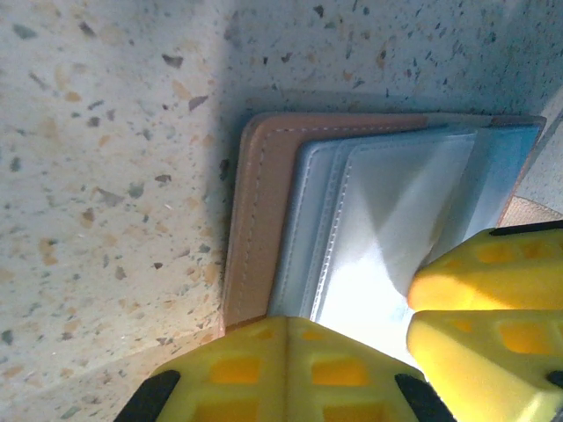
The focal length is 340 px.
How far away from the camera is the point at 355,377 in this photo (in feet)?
0.23

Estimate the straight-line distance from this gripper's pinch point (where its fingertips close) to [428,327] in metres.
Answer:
0.04

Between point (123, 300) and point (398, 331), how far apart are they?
11.1 cm

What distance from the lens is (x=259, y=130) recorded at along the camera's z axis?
0.205 ft

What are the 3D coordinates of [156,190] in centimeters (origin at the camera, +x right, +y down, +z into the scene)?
(-2.2, -0.4, 6.1)

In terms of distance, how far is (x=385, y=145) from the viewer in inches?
3.17

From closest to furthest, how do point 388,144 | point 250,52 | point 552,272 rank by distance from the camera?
1. point 250,52
2. point 388,144
3. point 552,272

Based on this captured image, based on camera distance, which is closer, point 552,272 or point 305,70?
point 305,70

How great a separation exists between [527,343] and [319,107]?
80 mm

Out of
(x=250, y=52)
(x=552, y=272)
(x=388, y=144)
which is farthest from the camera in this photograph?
(x=552, y=272)

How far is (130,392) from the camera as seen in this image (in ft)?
0.26

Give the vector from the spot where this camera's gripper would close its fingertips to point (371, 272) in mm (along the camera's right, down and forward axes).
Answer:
(26, -15, 11)

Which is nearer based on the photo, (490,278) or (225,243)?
(225,243)

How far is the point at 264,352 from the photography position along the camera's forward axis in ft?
0.23

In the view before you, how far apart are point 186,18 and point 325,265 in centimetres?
6.2

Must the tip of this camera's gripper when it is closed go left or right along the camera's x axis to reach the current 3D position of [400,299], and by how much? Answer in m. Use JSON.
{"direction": "right", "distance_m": 0.043}

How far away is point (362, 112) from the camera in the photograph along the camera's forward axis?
86 mm

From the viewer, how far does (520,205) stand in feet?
0.61

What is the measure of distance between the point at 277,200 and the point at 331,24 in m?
0.04

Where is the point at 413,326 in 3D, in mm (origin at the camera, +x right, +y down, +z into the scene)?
(40, 36, 105)

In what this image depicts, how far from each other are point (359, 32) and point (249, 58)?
0.03 metres

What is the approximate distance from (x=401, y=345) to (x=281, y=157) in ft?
0.39

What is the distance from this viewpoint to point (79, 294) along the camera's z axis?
0.06 m

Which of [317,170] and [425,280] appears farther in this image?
[425,280]

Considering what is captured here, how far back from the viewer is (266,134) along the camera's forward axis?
2.50 inches

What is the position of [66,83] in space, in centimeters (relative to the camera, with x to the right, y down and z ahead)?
(-2.9, -1.7, 4.6)

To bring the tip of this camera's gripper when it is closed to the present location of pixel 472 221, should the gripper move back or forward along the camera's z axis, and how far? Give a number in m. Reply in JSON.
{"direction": "forward", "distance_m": 0.045}
